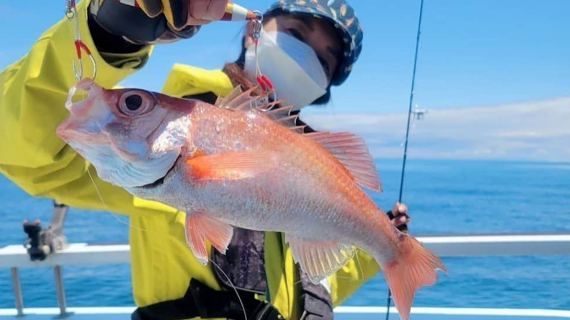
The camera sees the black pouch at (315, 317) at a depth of 0.96 metres.
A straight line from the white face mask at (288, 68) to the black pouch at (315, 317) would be 0.37 metres long.
